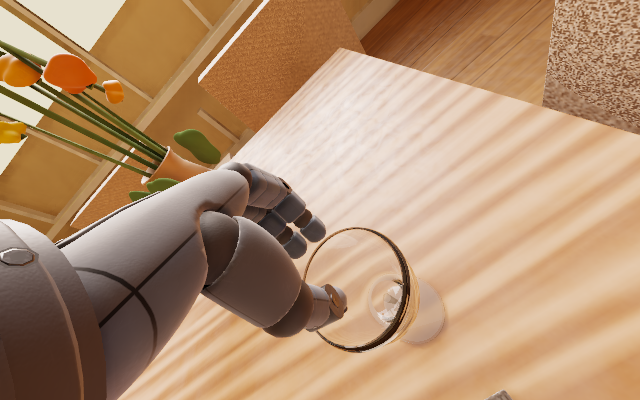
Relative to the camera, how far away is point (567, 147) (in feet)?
0.830

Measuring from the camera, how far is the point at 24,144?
1.949 m

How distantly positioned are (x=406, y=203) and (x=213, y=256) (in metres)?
0.313

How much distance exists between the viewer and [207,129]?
2.409m

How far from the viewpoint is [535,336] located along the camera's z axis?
0.664 ft

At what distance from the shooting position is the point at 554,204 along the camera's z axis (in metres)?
0.237

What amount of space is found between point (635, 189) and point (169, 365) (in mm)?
756

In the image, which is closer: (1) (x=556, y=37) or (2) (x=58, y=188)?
(1) (x=556, y=37)

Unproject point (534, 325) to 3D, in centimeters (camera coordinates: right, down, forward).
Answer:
(19.5, 11.4, 20.6)

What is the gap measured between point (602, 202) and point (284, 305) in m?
0.317

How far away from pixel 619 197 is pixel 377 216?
23.9 cm

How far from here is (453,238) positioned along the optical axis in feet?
0.909

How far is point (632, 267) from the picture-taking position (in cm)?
18.9

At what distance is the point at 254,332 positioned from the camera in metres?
0.387

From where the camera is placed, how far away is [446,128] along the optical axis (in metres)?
0.354

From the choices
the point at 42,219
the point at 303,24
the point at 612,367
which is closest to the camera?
the point at 612,367

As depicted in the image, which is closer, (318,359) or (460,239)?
(460,239)

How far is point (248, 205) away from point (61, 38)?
2534mm

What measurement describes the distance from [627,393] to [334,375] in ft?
0.820

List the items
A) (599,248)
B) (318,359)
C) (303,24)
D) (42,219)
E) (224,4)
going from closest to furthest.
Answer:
(599,248), (318,359), (303,24), (224,4), (42,219)

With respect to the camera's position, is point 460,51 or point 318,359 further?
point 460,51

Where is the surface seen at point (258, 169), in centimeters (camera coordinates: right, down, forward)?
(-3.5, -1.7, 12.8)

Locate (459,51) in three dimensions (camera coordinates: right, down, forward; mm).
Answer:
(876, -932, 1421)
